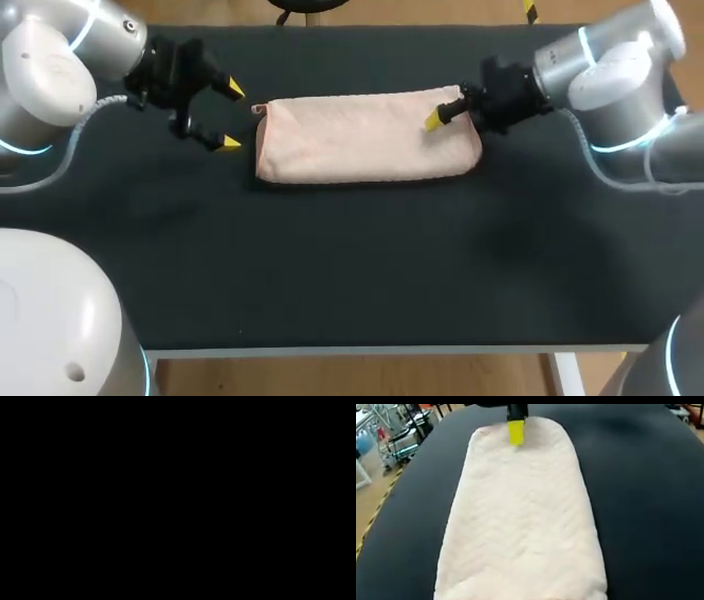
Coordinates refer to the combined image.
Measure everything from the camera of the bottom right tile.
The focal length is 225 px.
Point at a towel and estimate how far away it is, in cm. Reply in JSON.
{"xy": [521, 536], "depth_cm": 22.9}
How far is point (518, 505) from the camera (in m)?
0.257
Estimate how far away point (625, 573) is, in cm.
21.7
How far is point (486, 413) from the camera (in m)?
0.570
